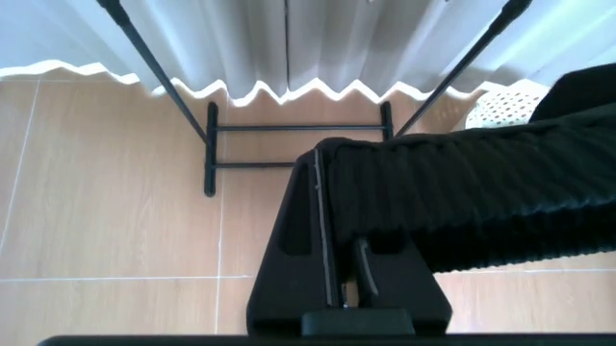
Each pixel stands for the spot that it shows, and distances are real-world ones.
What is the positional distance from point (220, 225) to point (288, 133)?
47.9cm

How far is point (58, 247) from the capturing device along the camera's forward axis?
3.894 feet

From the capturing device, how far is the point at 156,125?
4.458 feet

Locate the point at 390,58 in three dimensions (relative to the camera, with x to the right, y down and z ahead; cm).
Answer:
(32.1, -43.7, 119.9)

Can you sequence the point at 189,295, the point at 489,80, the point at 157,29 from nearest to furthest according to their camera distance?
the point at 157,29 < the point at 189,295 < the point at 489,80

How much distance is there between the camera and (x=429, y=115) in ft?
4.676

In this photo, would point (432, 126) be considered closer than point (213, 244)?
No

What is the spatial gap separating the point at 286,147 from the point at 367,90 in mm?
461

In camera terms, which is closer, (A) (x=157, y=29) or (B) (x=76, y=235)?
(A) (x=157, y=29)

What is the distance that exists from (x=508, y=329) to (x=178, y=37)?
1590 mm

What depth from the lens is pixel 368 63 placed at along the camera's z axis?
129.2 cm

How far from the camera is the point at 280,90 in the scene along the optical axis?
133.2 cm

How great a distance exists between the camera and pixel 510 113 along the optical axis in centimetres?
124.9

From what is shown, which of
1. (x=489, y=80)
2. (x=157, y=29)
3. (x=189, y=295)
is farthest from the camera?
(x=489, y=80)

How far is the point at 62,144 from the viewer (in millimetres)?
1316

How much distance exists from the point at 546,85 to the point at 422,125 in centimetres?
59.4

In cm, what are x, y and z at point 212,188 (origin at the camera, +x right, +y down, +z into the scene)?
(-37.9, 6.6, 127.3)

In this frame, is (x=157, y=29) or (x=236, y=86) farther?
(x=236, y=86)

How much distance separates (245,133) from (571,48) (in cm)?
128.4

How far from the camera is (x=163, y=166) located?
1.307 metres

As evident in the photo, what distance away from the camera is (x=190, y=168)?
1.309 m

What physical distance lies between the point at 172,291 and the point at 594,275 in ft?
5.445

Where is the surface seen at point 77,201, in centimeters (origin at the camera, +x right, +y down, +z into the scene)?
(-91.4, 11.6, 124.7)
